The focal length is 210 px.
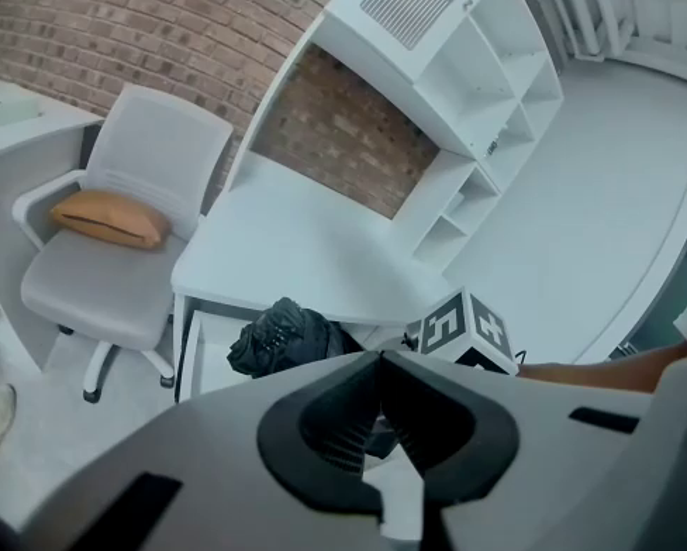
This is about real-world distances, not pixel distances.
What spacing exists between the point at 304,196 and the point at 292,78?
431 millimetres

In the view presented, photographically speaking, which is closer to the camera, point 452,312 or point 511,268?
point 452,312

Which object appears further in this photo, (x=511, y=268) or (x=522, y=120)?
(x=511, y=268)

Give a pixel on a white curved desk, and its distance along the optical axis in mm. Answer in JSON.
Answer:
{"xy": [304, 252], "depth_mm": 478}

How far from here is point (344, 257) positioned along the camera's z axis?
0.565 metres

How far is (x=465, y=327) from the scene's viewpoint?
141mm

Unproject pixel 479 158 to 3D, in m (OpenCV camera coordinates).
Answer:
(0.505, -0.438, 0.628)

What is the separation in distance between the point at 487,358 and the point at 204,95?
963mm

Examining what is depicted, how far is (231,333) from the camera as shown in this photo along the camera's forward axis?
406mm

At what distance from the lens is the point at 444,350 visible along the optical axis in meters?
0.148

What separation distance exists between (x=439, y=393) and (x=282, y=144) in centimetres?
87.5

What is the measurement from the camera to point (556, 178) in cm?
71.8

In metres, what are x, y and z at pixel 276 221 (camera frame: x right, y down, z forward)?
(-0.168, -0.130, 0.518)

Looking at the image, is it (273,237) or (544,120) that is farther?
(544,120)

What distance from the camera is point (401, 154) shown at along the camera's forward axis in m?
0.855

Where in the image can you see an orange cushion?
(110, 217)

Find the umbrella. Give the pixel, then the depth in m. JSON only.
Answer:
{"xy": [285, 337], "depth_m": 0.184}

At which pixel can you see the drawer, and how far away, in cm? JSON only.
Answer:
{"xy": [209, 351], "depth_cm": 39.0}

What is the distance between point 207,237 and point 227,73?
2.071 ft

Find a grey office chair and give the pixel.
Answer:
[142,197]

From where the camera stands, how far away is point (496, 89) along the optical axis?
1.702 ft

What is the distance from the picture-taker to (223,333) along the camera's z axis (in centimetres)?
39.9
